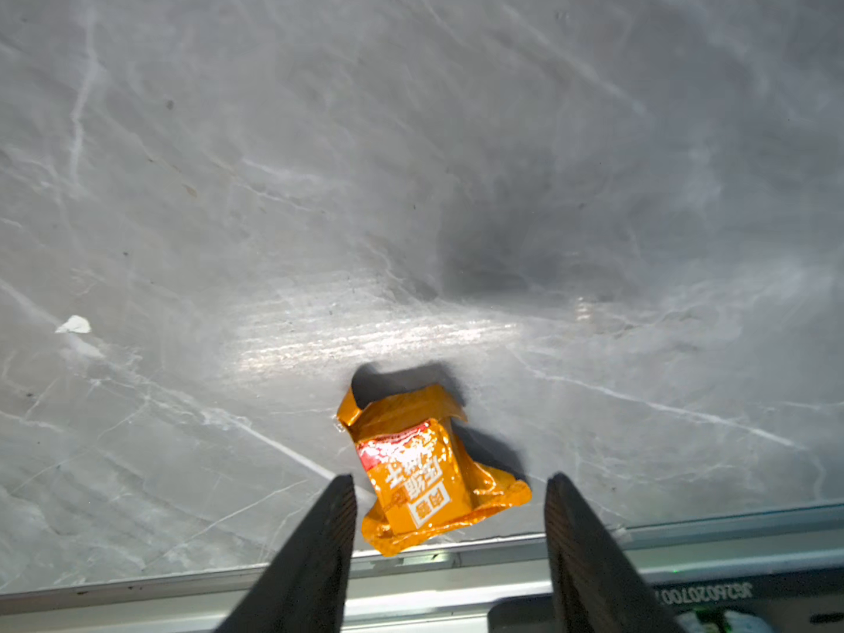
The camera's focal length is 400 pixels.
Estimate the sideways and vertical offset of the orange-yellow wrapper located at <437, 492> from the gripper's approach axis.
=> left by 0.3 centimetres and down by 4.0 centimetres
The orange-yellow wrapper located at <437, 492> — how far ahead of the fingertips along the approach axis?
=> 3.0 centimetres
